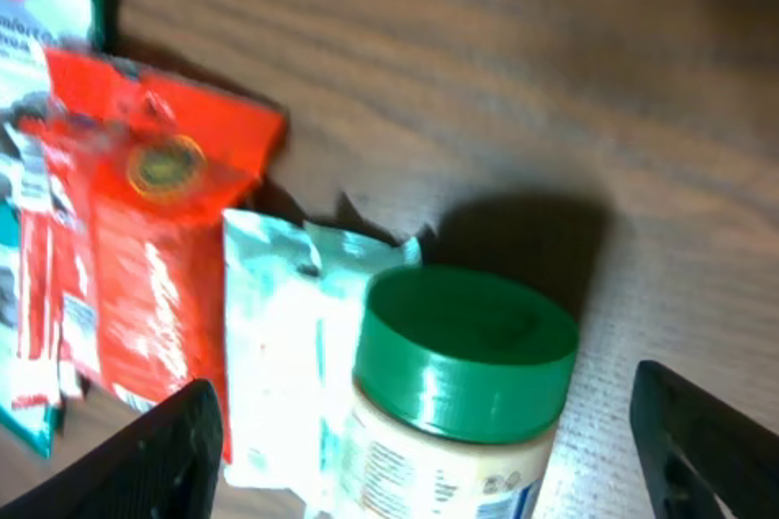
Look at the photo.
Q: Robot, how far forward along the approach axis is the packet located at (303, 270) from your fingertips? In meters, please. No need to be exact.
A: That'd be 0.10 m.
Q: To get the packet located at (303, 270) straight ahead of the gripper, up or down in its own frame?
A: Move the gripper down.
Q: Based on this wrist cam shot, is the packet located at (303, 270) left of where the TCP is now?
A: yes
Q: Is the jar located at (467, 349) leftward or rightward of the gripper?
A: Confirmed: right.
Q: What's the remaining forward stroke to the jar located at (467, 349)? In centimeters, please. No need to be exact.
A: About 4 cm along the axis.
